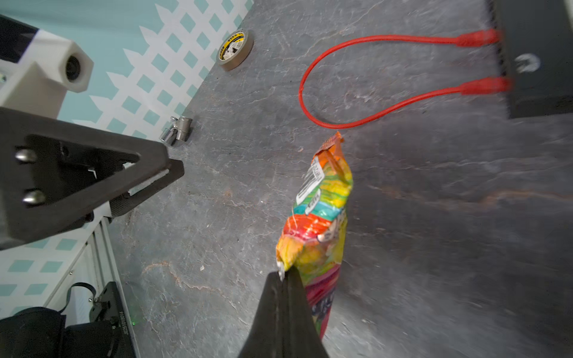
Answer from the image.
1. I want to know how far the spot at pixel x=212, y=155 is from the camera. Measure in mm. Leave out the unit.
396
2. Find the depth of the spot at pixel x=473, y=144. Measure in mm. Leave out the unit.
196
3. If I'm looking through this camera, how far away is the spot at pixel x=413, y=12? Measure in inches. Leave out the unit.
11.3
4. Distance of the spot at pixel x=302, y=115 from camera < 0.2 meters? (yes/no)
no
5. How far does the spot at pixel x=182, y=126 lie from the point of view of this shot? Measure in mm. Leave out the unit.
452
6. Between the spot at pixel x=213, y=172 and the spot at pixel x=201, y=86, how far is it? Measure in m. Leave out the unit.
0.273
